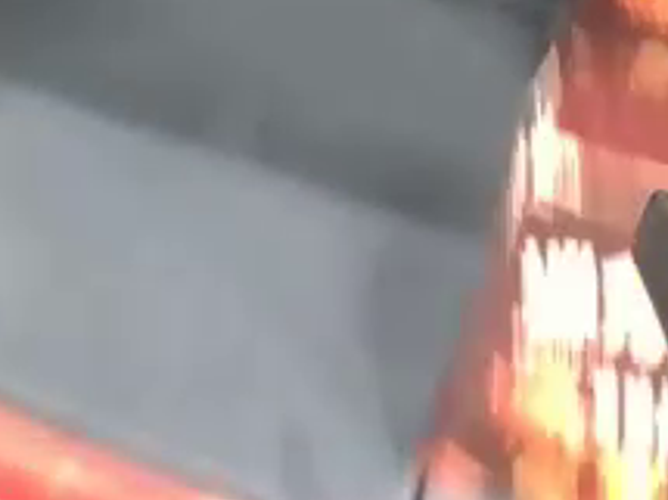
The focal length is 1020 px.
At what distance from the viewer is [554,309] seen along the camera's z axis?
10.67 inches

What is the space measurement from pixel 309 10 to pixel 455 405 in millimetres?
246

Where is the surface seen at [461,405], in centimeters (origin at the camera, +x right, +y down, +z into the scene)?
(3.7, 4.8, 32.0)

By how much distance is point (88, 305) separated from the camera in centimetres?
37.1

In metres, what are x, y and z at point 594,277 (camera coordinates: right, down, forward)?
(0.062, 0.007, 0.259)

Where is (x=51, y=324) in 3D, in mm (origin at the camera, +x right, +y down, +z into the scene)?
(-104, 27, 362)

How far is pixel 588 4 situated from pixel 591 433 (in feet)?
0.692

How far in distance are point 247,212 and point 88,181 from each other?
66mm

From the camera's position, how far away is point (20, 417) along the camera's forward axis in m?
0.341

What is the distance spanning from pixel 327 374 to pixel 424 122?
0.141 metres

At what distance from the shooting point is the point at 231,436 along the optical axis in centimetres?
35.1

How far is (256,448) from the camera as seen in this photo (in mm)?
350

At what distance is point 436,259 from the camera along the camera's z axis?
1.365 feet

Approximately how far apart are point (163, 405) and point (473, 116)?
0.673ft

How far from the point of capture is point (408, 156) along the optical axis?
0.447m

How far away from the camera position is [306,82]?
0.465 metres

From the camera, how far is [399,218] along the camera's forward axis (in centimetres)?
42.5

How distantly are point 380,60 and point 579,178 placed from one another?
0.262m
